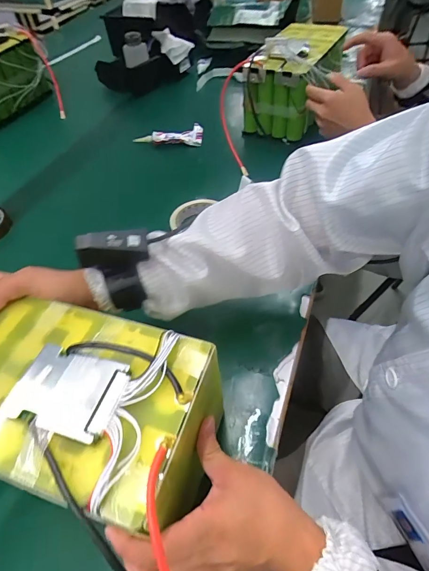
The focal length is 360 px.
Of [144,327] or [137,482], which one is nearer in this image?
[137,482]

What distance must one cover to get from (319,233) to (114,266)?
210 millimetres

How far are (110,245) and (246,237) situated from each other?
139 millimetres

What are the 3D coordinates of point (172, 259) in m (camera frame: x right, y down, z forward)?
(-0.045, -0.028, 0.377)

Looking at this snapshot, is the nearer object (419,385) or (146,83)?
(419,385)

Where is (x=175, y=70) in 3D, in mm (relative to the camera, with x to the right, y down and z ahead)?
(-112, -624, 1027)

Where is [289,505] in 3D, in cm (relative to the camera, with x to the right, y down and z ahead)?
(5.9, 17.3, 28.2)

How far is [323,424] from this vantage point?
1.815 ft

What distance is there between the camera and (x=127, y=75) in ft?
3.048

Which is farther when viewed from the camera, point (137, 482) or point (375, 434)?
point (375, 434)

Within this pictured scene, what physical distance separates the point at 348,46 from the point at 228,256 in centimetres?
57.0

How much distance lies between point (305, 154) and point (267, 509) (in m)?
0.313

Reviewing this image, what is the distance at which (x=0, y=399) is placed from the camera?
11.20 inches

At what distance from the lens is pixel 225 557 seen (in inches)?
10.27

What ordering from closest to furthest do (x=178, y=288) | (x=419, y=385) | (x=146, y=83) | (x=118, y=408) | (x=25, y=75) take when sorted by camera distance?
(x=118, y=408) < (x=419, y=385) < (x=178, y=288) < (x=25, y=75) < (x=146, y=83)

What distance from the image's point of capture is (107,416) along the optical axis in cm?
26.0

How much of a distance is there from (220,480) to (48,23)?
236.5 centimetres

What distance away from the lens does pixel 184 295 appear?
1.267 feet

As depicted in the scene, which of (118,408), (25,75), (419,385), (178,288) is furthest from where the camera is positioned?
(25,75)

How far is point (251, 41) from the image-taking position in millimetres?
911

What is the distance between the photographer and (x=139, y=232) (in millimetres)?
365

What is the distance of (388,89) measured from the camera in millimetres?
775

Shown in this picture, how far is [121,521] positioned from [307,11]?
1.331 meters
